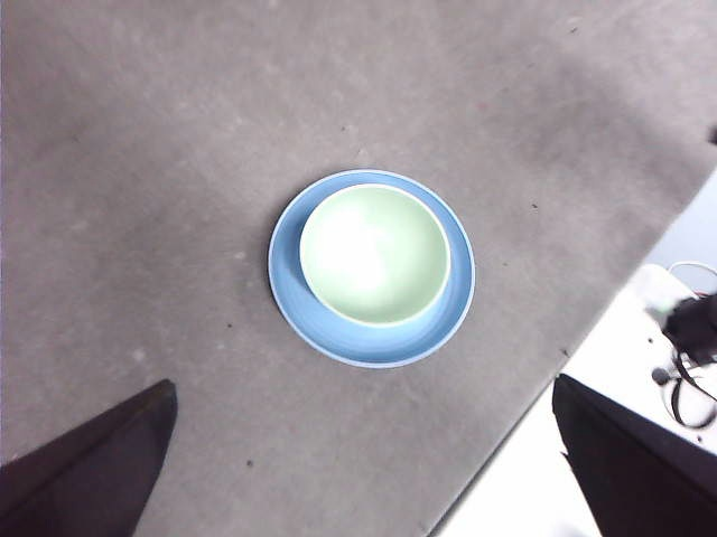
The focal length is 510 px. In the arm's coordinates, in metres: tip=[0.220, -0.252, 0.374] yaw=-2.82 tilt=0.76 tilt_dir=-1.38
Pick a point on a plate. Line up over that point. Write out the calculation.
Plate: at (289, 293)
Where the gripper would land: (320, 457)
Gap right in the picture ≈ -0.033 m
Gap up in the picture ≈ 0.144 m
Picture right, in the arm's axes = (cos(yaw), sin(yaw)) = (cos(-2.82), sin(-2.82)) = (-0.949, -0.316)
Picture up, in the arm's axes = (-sin(yaw), cos(yaw)) = (0.316, -0.949)
Move = gap right * picture right + gap up * picture up = -0.033 * (-0.949, -0.316) + 0.144 * (0.316, -0.949) = (0.077, -0.126) m
Target = tip + move = (0.220, -0.252) + (0.077, -0.126) = (0.297, -0.378) m
Distance to move = sqrt(0.077^2 + (-0.126)^2) = 0.148 m
Lined up before moving (within 0.02 m)? 0.148 >= 0.02, so no
